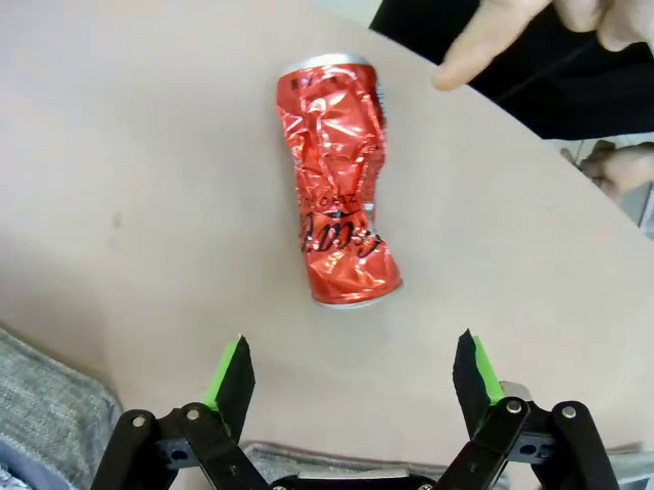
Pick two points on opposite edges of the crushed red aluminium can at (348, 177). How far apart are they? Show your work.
Physical size ≈ 4.3 cm
Edge pixels: (296, 187), (378, 173)
Apparent size = sqrt((378 - 296)^2 + (187 - 173)^2) = 83 px
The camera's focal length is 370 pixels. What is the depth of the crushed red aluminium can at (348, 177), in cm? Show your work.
Distance from the camera = focal length * physical size / apparent size = 370 * 4.3 / 83 = 19.2 cm
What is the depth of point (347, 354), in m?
0.24
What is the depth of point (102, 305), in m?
0.20
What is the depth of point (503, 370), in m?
0.27
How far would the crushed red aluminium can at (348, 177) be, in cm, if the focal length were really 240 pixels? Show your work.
Distance from the camera = focal length * physical size / apparent size = 240 * 4.3 / 83 = 12.4 cm
